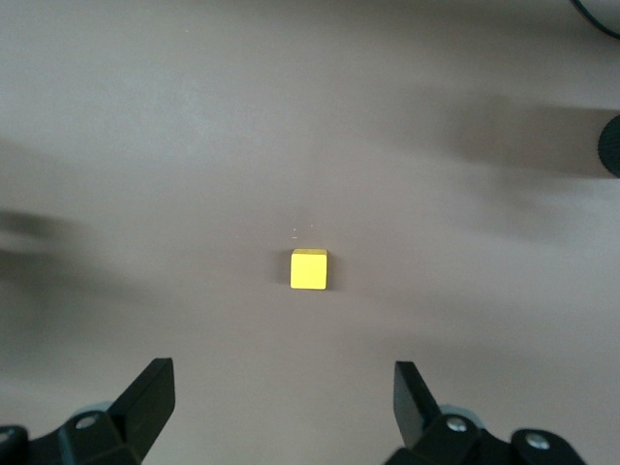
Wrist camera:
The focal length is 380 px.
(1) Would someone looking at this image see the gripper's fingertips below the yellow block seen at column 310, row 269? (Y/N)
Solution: Y.
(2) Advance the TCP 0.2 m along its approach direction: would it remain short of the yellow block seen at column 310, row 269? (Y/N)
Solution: Y.
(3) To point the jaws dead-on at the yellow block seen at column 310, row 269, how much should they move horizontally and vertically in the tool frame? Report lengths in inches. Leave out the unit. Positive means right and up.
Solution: 0.5, -1.3
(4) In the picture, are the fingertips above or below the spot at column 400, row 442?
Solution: Above.
